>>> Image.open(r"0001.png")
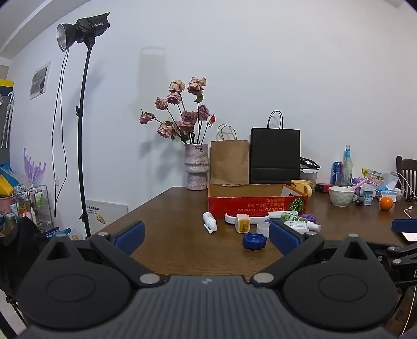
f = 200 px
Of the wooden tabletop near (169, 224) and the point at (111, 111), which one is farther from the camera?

the point at (111, 111)

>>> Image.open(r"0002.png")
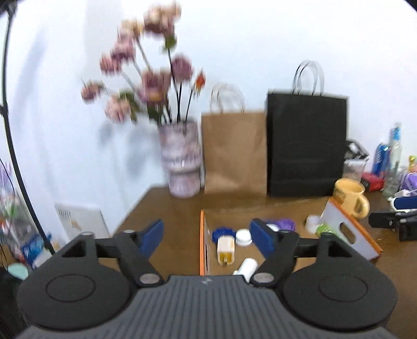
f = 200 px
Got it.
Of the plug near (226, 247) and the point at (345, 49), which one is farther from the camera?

the point at (345, 49)

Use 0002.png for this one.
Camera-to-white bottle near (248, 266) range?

about 31.6 centimeters

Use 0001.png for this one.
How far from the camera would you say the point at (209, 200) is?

about 57.5 centimeters

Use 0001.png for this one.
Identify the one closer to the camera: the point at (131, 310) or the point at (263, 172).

the point at (131, 310)

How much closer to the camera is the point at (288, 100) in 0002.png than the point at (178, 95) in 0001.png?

35.1 centimeters

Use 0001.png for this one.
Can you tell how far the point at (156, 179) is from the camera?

about 115.9 centimeters

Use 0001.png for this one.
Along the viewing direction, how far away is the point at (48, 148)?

about 131.1 centimeters

